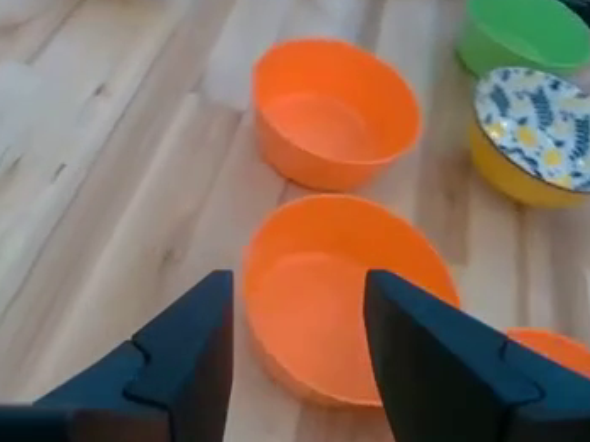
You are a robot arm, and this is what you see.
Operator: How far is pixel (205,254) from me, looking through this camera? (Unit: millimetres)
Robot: 329 millimetres
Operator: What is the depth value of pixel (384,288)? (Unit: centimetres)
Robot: 9.8 centimetres
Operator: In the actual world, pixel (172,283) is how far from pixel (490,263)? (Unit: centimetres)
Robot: 21.5 centimetres
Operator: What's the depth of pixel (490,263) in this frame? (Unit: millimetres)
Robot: 383 millimetres
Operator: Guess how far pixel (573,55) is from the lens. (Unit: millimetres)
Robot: 508 millimetres
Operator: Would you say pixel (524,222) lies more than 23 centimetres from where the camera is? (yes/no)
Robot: yes
